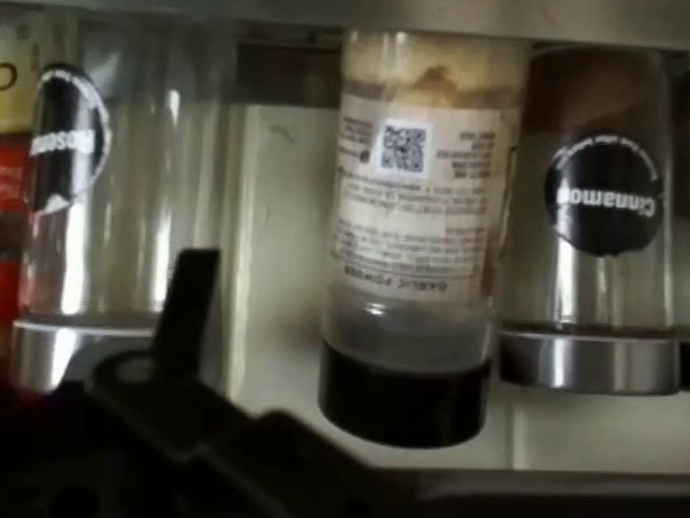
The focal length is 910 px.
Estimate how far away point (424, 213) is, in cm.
18.3
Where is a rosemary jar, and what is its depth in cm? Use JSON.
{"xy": [129, 205], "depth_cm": 18.6}
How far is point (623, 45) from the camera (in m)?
0.18
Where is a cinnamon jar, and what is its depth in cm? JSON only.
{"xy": [586, 279], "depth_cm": 22.5}
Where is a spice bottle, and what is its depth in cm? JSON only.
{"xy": [420, 217], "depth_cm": 18.3}
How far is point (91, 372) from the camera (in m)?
0.12
